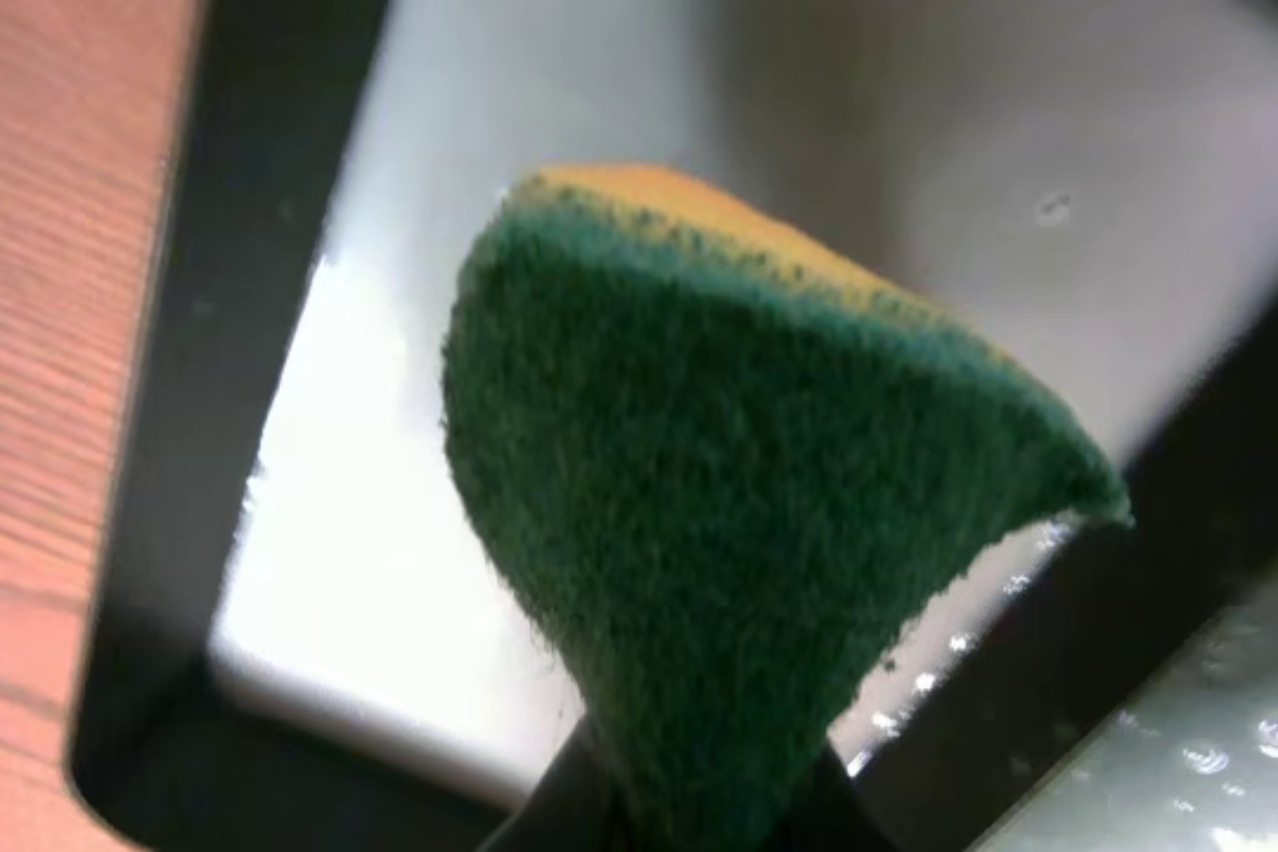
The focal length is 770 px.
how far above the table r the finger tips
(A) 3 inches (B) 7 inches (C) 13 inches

A

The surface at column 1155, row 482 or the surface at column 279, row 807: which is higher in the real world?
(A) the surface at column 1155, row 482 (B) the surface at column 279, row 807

B

